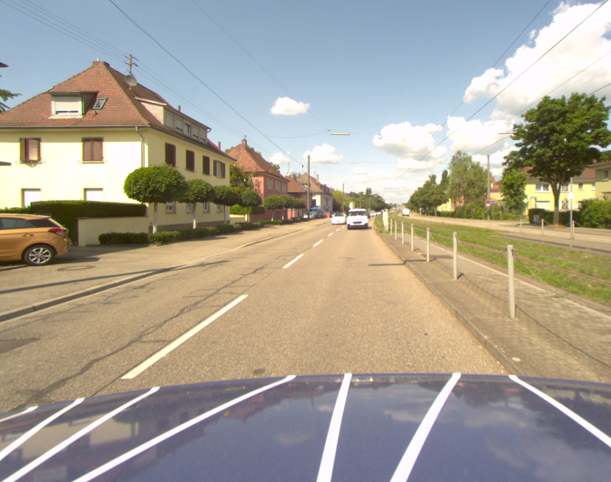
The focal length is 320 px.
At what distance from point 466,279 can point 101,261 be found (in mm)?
12166

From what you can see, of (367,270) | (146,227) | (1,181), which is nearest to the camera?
(367,270)

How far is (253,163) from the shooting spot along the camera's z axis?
43211 mm

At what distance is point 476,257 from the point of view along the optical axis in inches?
438

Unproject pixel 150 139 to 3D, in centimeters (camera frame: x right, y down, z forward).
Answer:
(-929, -628, 2076)

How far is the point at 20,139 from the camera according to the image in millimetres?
21687

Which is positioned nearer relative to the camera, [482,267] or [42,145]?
[482,267]

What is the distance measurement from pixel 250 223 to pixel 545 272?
86.4 ft

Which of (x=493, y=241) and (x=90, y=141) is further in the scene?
(x=90, y=141)

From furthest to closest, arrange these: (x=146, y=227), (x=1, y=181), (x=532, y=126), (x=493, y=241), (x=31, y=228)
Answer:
1. (x=532, y=126)
2. (x=1, y=181)
3. (x=146, y=227)
4. (x=493, y=241)
5. (x=31, y=228)

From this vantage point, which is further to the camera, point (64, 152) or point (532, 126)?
point (532, 126)

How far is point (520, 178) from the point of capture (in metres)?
43.6

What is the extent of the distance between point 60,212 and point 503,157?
34695 millimetres

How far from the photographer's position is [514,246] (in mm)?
14045

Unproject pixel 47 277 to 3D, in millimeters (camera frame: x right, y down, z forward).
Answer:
(-6517, 875, 9403)

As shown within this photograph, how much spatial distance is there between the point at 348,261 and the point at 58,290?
7.47 m

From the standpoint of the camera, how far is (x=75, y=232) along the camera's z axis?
662 inches

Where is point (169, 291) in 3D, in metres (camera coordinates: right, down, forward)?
(-2.97, 1.10, 7.89)

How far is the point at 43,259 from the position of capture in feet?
34.2

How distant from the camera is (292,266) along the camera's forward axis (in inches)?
406

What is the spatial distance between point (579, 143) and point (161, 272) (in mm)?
29045

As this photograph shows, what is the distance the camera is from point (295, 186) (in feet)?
217

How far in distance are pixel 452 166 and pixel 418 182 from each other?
336 inches
